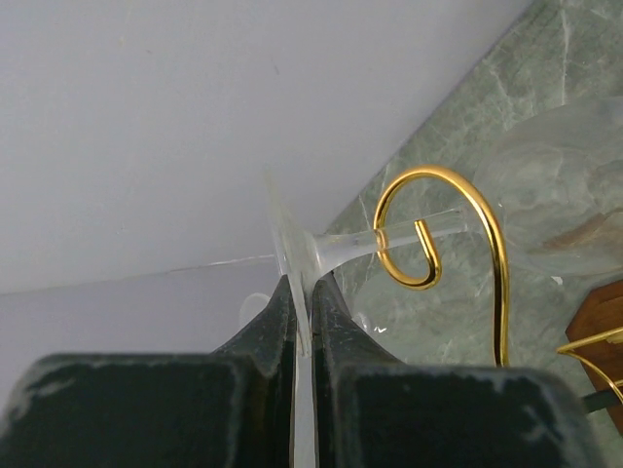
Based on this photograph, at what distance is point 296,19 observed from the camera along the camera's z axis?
280mm

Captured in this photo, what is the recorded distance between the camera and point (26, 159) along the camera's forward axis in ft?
0.942

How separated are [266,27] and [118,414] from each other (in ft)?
0.974

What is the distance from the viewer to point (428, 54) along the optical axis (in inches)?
14.16

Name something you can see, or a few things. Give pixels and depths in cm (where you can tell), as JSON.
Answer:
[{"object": "bench", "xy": [555, 58], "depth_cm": 32.9}, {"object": "gold hook", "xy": [433, 175]}, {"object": "glass", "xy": [346, 249]}]

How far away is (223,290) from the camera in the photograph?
0.534 m

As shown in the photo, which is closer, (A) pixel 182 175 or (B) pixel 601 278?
(B) pixel 601 278

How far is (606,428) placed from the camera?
1.034 ft

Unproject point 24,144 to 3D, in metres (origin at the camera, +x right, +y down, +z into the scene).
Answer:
(-0.210, -0.067, 0.276)

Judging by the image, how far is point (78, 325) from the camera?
1.390ft

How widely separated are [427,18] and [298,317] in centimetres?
32.1

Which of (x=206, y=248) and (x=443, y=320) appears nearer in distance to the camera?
(x=443, y=320)

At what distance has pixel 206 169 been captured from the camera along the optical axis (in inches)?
14.89

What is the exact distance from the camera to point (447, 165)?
422 mm

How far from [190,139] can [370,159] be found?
0.230 meters

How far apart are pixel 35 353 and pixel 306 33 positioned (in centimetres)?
40.7

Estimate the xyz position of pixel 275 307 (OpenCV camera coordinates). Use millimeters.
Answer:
(-10, 20, 109)

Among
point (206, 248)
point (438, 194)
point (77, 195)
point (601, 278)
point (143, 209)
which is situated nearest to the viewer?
point (601, 278)
